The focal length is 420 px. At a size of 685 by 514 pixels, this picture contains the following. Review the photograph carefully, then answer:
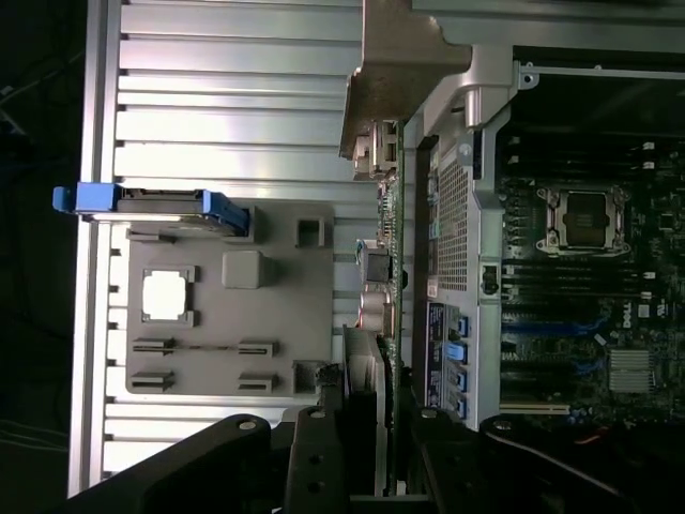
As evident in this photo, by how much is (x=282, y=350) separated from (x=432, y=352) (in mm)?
160

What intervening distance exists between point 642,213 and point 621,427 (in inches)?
8.99

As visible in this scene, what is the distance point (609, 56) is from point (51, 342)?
4.979 feet

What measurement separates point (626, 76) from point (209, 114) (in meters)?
0.389

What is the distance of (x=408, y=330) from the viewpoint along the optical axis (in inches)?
17.98

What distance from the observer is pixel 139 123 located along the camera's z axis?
46.4cm

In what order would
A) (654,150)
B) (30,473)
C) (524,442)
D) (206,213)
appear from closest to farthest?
(524,442), (206,213), (654,150), (30,473)

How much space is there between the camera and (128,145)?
46.7 centimetres

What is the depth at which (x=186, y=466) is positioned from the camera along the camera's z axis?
84 millimetres

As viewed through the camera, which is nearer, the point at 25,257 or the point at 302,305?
the point at 302,305

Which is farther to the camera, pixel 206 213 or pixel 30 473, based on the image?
pixel 30 473

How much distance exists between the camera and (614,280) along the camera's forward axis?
0.443 m

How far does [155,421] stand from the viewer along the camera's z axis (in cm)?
45.4

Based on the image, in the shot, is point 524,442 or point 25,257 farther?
point 25,257

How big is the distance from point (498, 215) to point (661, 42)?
380mm

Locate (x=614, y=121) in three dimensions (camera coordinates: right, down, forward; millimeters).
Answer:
(271, -140, 413)

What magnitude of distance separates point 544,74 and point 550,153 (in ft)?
0.541

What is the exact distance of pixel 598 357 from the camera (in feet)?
1.449

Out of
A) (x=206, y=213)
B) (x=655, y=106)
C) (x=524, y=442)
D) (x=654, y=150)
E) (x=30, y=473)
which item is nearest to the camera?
(x=524, y=442)

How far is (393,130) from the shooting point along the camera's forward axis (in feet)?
0.440

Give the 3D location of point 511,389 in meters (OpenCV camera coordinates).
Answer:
(0.178, 0.133, 0.439)

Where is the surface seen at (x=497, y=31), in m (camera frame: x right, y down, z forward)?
(0.175, -0.260, 0.469)

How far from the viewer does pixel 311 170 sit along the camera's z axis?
0.462 m
